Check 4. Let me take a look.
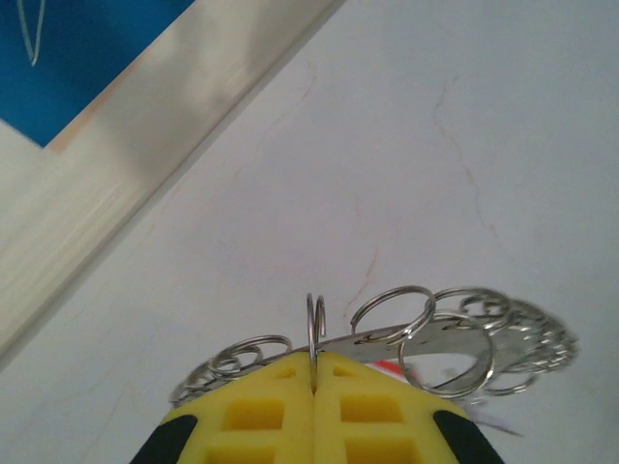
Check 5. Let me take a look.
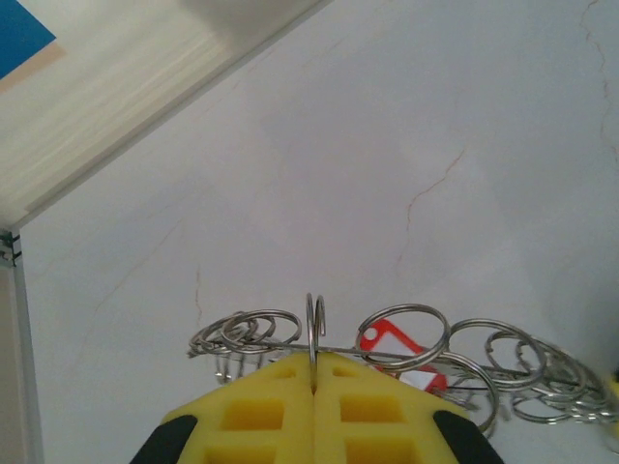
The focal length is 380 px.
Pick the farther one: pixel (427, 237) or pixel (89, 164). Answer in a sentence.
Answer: Ranking pixel (427, 237) and pixel (89, 164) by depth, the farther comes out as pixel (89, 164).
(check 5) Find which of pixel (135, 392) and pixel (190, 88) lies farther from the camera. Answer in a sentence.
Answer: From the camera's viewpoint, the farther of pixel (135, 392) and pixel (190, 88) is pixel (190, 88).
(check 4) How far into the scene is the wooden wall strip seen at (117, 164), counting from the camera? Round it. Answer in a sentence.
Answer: The distance between the lens and the wooden wall strip seen at (117, 164) is 18 in.
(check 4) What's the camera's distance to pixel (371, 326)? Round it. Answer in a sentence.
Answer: In camera coordinates, pixel (371, 326) has a depth of 13 in.
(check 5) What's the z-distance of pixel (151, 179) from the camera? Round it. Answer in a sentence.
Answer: The range from the camera to pixel (151, 179) is 18 in.
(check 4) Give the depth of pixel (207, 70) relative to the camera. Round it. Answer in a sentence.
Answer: Pixel (207, 70) sits 19 in from the camera.
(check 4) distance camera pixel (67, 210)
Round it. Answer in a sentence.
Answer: The photo places pixel (67, 210) at a depth of 18 in.
